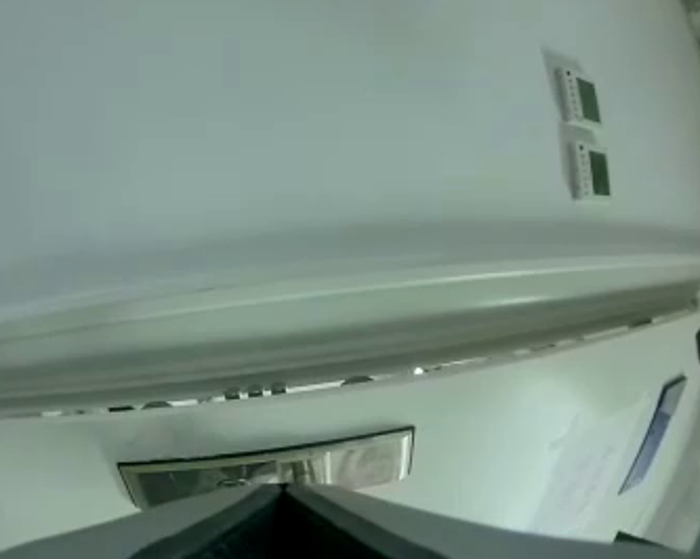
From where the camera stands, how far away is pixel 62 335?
24.1 cm

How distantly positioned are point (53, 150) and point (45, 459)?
353mm

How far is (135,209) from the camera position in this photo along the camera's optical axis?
10.62 inches

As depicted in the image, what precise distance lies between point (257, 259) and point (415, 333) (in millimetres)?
182

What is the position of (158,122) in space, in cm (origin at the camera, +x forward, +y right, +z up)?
(26.9, -18.1, 16.5)

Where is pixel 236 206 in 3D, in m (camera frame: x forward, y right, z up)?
(0.297, -0.109, 0.074)

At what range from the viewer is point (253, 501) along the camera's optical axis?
80mm

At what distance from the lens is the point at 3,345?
0.22 meters

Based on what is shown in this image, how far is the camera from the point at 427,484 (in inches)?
13.45

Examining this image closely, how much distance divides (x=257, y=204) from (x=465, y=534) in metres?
0.30

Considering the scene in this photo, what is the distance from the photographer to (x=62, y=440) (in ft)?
0.72

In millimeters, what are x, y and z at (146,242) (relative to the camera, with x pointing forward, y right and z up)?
(275, -200, 43)

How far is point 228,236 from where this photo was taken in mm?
297

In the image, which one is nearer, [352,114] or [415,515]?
[415,515]

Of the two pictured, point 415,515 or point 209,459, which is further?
point 209,459

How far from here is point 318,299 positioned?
1.013 feet

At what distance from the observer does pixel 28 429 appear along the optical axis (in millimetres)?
208

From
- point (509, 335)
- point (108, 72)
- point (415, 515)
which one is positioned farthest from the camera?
point (509, 335)

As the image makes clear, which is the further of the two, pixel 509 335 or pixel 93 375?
pixel 509 335

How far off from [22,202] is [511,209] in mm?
560

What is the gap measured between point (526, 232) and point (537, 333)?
4.81 inches

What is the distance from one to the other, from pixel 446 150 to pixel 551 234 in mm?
178

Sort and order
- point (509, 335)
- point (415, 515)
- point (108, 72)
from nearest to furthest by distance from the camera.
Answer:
point (415, 515), point (108, 72), point (509, 335)
